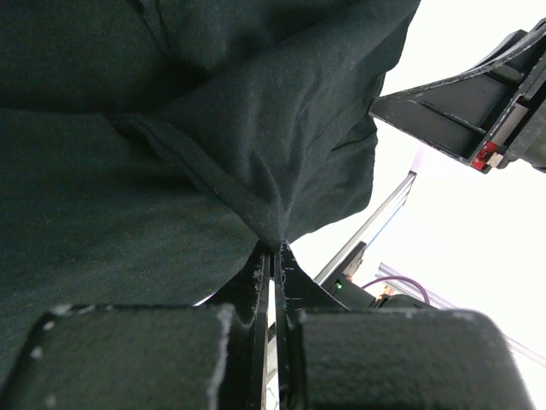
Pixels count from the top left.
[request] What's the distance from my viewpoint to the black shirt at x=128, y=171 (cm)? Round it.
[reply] Approximately 12 cm.
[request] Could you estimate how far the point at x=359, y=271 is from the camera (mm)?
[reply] Roughly 630 mm.
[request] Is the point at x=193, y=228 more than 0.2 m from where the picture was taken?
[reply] Nope
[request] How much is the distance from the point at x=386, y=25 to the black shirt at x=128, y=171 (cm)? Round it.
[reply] I get 16 cm.
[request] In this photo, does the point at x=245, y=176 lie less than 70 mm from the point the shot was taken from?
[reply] Nope
